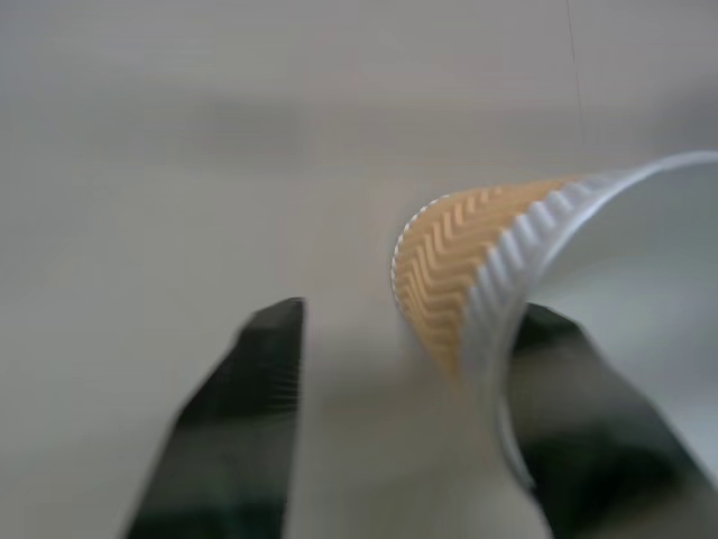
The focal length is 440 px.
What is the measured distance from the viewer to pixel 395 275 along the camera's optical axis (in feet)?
0.519

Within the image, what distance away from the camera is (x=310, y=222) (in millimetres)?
151

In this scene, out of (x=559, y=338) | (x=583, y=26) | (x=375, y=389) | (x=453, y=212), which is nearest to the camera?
(x=559, y=338)

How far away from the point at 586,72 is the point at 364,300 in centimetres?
14.8

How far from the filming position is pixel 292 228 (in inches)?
5.83

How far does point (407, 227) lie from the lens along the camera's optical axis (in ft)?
0.532

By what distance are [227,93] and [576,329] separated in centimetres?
11.9

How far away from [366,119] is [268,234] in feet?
0.177

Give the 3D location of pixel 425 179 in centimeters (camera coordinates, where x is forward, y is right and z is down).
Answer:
(16.7, 2.7, -3.4)

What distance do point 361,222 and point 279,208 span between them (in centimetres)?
3.0

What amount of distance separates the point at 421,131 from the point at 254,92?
0.204ft

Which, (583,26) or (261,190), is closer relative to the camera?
(261,190)

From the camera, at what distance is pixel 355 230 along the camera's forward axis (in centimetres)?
15.7

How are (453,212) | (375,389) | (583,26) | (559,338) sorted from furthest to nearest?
1. (583,26)
2. (375,389)
3. (453,212)
4. (559,338)

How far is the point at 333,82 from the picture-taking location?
151 millimetres

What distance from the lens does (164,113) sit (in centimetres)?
13.1

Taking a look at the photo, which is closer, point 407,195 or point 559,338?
point 559,338

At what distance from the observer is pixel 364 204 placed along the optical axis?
0.519 feet

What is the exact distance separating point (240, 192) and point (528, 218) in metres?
0.093

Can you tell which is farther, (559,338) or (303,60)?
(303,60)

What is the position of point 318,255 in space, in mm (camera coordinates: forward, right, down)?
(152, -12, -5)

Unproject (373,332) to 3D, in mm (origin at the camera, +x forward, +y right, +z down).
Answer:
(159, 7, 22)

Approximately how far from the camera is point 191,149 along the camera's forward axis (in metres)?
0.135
